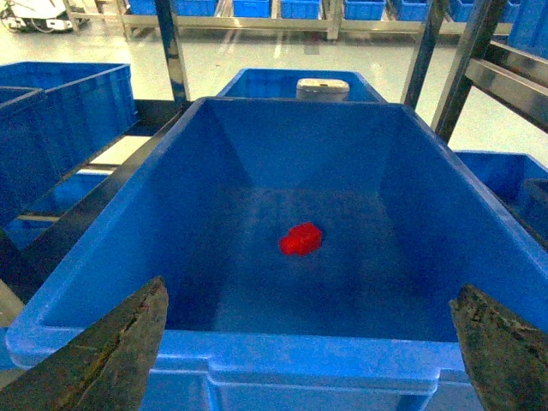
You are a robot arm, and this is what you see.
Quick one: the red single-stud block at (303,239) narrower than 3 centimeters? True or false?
false

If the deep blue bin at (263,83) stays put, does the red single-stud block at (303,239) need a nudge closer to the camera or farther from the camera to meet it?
farther

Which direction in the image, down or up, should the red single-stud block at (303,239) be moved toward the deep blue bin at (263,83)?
up

